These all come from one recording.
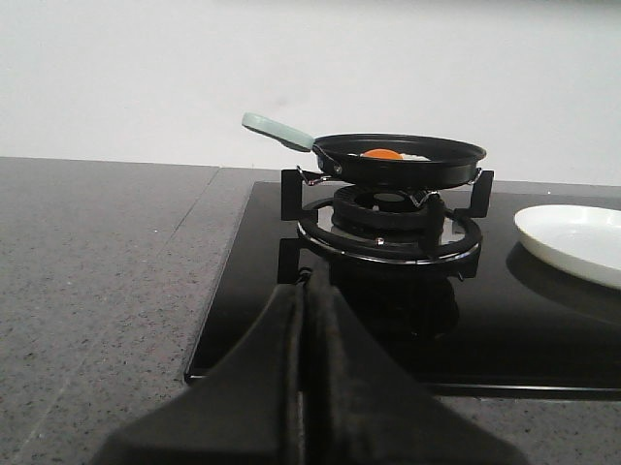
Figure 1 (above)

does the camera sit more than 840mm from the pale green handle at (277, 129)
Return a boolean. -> False
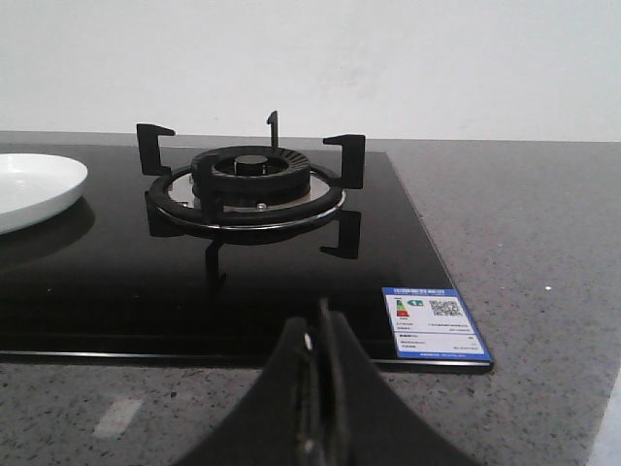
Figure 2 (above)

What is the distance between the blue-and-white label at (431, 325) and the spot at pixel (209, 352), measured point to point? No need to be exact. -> Approximately 120mm.
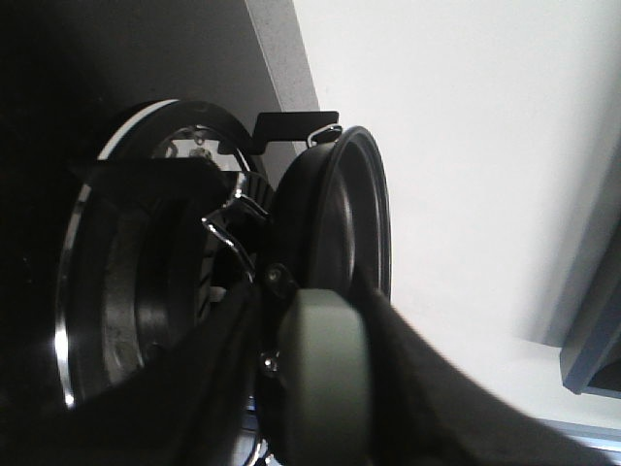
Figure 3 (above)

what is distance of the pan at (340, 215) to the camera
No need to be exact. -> Approximately 256mm.
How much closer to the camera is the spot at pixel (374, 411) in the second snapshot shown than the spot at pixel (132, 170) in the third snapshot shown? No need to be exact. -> 80mm.
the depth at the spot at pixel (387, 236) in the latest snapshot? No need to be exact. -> Approximately 287mm.
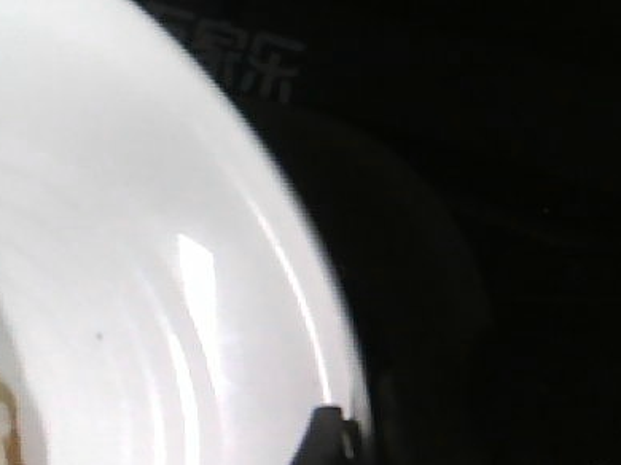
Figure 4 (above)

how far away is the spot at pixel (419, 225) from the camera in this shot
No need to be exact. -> Approximately 162mm.
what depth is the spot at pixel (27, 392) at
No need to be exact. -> Approximately 150mm.
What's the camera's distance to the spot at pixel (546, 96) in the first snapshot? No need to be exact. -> Approximately 701mm.
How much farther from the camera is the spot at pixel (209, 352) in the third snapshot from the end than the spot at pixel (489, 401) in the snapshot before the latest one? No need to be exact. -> 162mm.
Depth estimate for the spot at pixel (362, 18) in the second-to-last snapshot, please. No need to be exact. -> Approximately 392mm.
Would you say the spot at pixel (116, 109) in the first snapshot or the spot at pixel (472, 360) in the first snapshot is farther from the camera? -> The spot at pixel (116, 109) in the first snapshot.
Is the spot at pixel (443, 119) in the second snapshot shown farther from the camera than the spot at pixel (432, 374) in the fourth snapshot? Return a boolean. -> True
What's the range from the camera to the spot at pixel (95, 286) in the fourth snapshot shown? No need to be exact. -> Approximately 142mm.
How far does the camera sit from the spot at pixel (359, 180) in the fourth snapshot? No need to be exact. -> Approximately 166mm.
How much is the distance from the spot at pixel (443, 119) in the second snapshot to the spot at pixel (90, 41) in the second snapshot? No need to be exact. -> Approximately 508mm.
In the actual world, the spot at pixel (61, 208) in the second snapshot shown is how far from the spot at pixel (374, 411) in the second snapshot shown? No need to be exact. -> Approximately 398mm.
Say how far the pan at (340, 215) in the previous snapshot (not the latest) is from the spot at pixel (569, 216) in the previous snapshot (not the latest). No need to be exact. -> Approximately 387mm.
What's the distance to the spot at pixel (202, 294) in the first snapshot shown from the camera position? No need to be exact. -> Approximately 347mm.
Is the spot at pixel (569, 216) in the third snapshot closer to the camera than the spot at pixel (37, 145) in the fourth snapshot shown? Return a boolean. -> False
